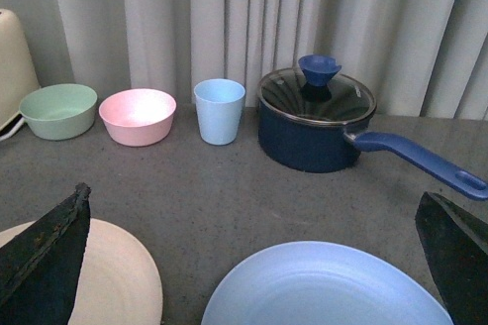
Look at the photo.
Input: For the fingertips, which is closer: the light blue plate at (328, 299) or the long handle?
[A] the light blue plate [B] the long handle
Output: A
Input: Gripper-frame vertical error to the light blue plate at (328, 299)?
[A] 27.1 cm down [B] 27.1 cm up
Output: A
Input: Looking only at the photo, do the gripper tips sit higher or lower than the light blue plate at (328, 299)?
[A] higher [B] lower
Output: A
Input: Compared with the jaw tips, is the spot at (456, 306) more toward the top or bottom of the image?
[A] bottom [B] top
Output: A
